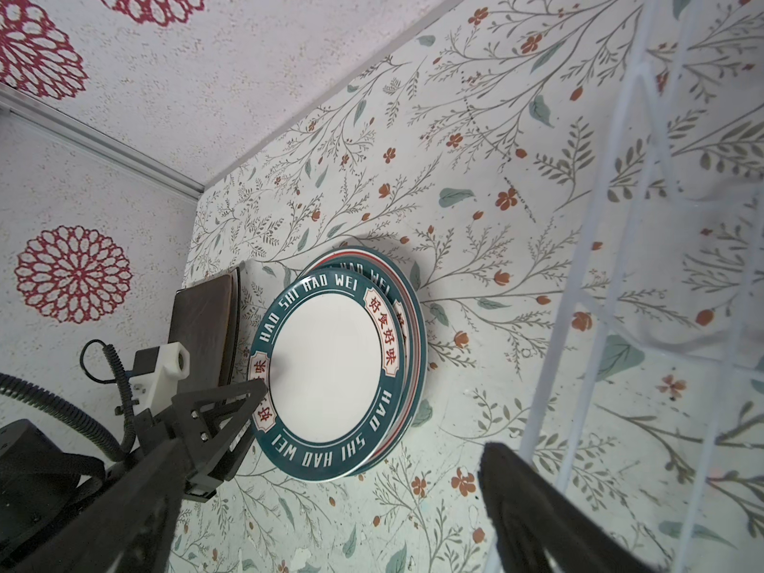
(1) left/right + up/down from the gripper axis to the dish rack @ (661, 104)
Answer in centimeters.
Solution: right by 21.1 cm; up by 8.9 cm
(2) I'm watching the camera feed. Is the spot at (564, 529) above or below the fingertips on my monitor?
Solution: below
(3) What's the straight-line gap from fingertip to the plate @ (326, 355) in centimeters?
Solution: approximately 23.6 cm
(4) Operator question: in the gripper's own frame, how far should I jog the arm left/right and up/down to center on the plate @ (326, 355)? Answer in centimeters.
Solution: left by 0.5 cm; down by 12.5 cm
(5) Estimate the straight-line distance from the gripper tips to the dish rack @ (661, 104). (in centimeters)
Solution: approximately 28.2 cm
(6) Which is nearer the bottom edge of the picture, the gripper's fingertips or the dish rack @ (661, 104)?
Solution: the gripper's fingertips
